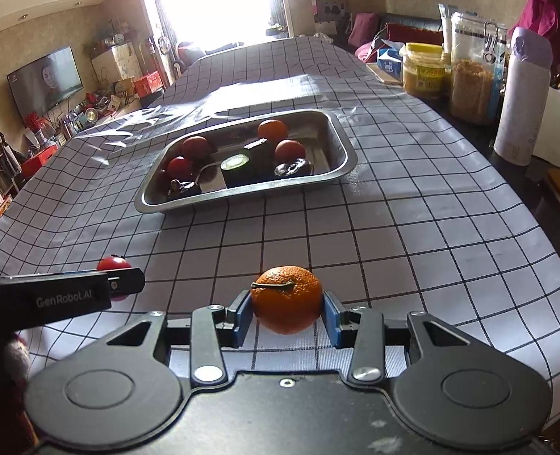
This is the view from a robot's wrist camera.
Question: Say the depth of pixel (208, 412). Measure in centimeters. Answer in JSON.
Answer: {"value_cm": 4.3}

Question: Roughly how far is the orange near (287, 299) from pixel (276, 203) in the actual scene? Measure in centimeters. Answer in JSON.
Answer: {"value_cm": 17.1}

